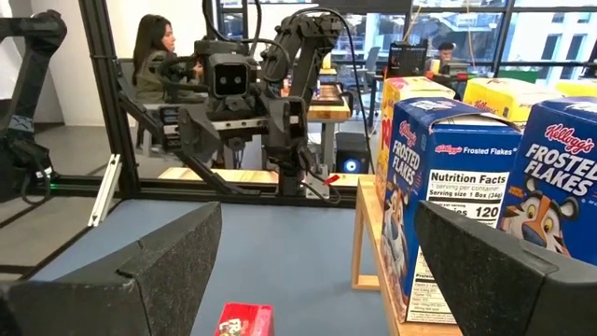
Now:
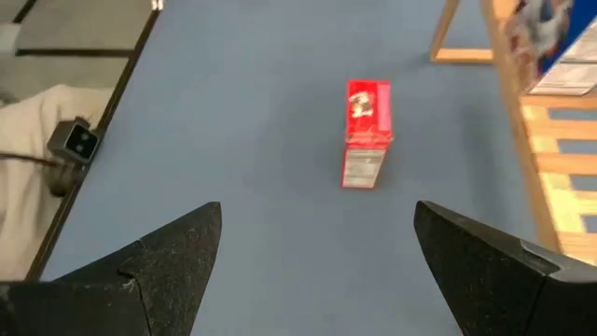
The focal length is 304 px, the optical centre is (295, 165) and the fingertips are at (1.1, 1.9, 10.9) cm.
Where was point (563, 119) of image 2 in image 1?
out of view
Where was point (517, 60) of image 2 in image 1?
[389, 280]
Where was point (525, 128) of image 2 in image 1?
out of view
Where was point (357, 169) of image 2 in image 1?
out of view
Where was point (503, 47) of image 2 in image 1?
[382, 269]
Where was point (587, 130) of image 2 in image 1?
out of view
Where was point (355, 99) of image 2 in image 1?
[224, 327]
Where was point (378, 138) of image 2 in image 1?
out of view
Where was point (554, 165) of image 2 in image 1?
out of view
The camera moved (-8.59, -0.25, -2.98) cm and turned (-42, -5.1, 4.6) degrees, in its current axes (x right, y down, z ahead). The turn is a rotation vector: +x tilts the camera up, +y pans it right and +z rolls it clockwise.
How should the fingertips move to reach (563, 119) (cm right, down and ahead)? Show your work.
Same point in image 1: out of view, so can't triangulate
Depth ≈ 21.6 cm
Right of the camera ≈ 19.4 cm
Down from the camera ≈ -3.3 cm
From the fingertips = (right, down, depth) − fingertips = (19.4, -3.3, 21.6) − (1.1, 1.9, 10.9) = (18.3, -5.2, 10.7) cm
If I closed now, would that point be between the fingertips? no
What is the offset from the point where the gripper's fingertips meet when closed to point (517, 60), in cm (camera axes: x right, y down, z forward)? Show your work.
Same point in image 1: (389, 280)
Lens distortion: small
Corrected for the turn = (389, 280) rotated by (42, 5.1, -4.6) degrees = (422, 37)
Disparity in x = 422 − 517 = -95 px
Pixels from centre = 422 − 295 = 127 px
Depth = (focal length × move right − pixels from centre × move ahead) ÷ disparity = (304 × (-8.59) − 127 × (-2.98)) ÷ (-95) = (-2611.36 − (-378.46)) ÷ (-95) = -2232.9 ÷ (-95) = 23.5 cm
Right of the camera ≈ 17.5 cm
Down from the camera ≈ -8.3 cm
From the fingertips = (right, down, depth) − fingertips = (17.5, -8.3, 23.5) − (1.1, 1.9, 10.9) = (16.4, -10.2, 12.6) cm
If I closed now, would that point be between the fingertips? no
